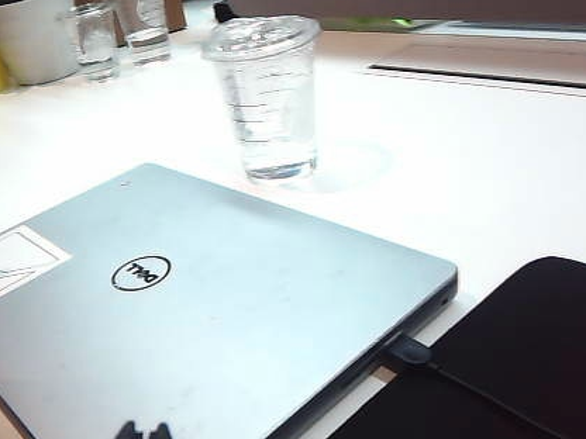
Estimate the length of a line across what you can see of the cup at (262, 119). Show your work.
Real span ≈ 13.5 cm
Edges: (262, 17), (262, 180)
Apparent span = 180 - 17 = 163 px
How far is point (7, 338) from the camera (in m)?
0.387
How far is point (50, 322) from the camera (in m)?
0.391
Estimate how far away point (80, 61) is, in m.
0.992
